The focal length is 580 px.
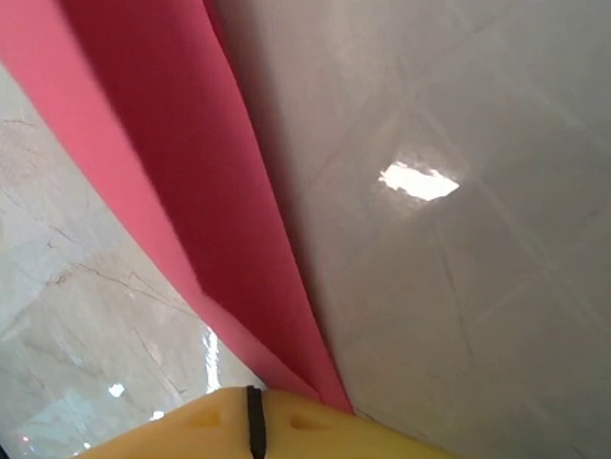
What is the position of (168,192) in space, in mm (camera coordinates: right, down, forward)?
(-17, -5, 70)

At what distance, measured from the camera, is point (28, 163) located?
0.124 meters

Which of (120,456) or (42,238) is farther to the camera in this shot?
(42,238)

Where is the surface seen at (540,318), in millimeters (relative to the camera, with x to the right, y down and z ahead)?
(21, 8, 55)

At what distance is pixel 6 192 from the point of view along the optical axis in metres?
0.143

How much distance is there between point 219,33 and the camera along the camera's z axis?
6.5 centimetres

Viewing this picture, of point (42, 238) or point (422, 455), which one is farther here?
point (42, 238)

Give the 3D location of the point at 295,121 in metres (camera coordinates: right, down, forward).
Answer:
(-0.001, -0.012, 0.065)

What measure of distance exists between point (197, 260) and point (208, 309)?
10mm

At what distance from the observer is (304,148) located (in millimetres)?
65

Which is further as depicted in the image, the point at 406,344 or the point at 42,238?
the point at 42,238

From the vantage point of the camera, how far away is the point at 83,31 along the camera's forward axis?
0.206ft

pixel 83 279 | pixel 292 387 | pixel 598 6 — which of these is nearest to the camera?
pixel 598 6

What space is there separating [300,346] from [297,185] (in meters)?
0.022

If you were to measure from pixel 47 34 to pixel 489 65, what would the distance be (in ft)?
0.176

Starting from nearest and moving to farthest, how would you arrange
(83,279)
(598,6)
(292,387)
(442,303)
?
(598,6)
(442,303)
(292,387)
(83,279)

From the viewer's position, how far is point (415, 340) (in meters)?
0.067

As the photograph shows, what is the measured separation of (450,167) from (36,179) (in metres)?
0.102

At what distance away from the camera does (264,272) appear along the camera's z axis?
7.3cm

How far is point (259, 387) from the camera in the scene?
95 mm

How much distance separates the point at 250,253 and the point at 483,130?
3.3cm

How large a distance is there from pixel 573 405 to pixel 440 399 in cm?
1.5

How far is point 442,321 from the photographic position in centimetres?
6.3
